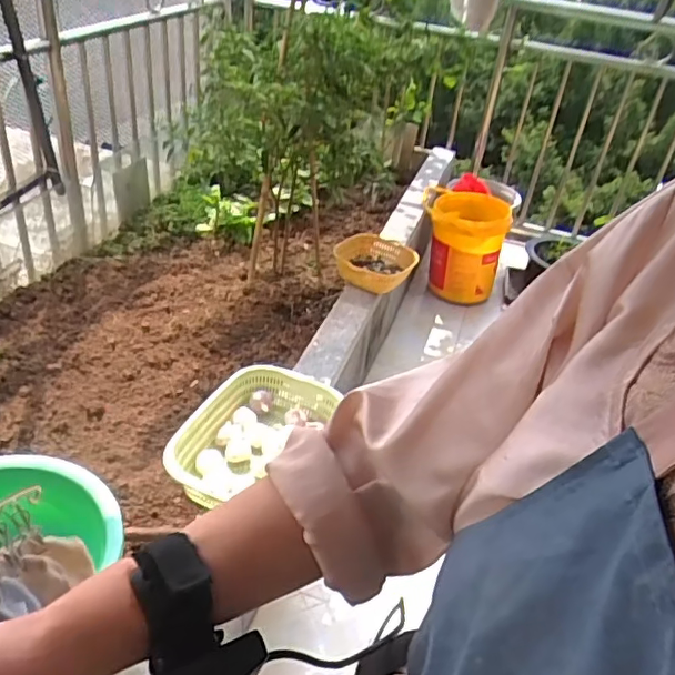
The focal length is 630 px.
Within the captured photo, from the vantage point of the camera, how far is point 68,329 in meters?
1.70

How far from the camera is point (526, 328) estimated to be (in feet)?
1.05

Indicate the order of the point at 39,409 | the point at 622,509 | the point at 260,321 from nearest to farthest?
the point at 622,509, the point at 39,409, the point at 260,321

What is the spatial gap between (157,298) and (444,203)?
3.425ft

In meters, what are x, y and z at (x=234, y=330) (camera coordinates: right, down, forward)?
(-0.284, -0.020, 1.748)

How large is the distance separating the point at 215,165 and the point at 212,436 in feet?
2.96

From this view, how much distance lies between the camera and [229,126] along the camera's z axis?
4.921 ft

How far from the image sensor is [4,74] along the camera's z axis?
157.7 centimetres

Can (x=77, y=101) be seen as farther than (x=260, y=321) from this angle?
Yes

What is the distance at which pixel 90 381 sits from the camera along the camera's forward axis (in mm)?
1545

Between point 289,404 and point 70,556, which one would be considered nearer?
point 70,556

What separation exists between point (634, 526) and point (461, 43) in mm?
2452

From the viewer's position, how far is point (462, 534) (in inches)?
12.85

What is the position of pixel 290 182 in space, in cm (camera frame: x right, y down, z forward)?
(-15.5, -51.0, 208.1)

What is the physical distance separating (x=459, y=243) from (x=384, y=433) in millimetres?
1878

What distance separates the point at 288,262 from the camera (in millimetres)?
2035

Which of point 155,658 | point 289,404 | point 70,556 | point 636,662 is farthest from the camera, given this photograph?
point 289,404

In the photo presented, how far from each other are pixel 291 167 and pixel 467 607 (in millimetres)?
1861

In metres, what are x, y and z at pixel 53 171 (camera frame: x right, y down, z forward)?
(-0.798, -0.467, 1.778)

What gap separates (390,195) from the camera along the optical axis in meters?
2.35

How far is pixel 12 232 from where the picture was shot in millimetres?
2384

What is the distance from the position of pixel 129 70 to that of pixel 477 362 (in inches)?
83.00

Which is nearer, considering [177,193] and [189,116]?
[189,116]
